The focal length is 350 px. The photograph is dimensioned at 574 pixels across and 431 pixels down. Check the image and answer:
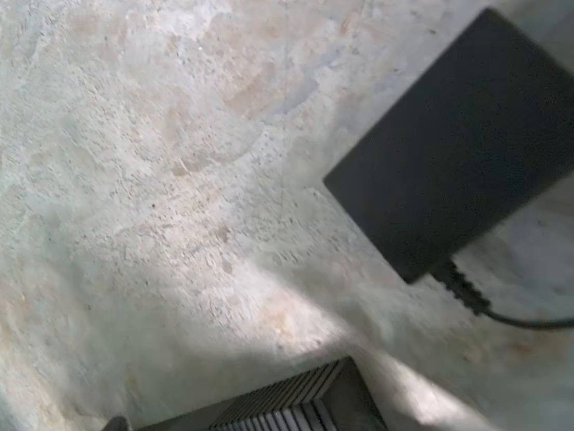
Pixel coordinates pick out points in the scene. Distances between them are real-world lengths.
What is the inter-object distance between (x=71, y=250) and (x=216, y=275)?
109mm

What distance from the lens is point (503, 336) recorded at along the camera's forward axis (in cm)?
10.6

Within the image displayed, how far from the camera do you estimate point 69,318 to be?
201 mm

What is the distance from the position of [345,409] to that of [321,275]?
0.134 ft

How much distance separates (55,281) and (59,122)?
0.306ft

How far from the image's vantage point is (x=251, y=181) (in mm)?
137

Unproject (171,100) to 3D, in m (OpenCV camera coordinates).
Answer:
(-0.051, -0.047, 0.151)

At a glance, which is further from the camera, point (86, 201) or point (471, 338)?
point (86, 201)

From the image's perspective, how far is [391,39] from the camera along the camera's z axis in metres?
0.113

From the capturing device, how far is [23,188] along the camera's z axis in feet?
0.700

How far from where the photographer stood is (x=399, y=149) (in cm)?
8.9

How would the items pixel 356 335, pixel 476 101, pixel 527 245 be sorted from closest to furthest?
pixel 476 101
pixel 527 245
pixel 356 335

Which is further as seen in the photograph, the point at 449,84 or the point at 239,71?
the point at 239,71

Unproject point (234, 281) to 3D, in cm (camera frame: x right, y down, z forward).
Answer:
(-2.2, 2.6, 14.4)

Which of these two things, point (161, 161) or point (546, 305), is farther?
point (161, 161)

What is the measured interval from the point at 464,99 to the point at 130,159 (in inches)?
5.57

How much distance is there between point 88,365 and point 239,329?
12.1 centimetres

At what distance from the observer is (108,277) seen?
0.591ft

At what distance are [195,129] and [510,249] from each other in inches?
4.54

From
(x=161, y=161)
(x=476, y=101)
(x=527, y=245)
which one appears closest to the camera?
(x=476, y=101)

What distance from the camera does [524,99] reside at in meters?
0.078

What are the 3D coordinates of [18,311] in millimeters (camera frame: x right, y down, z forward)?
(-198, 66, 230)

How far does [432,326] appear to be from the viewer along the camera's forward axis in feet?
0.370
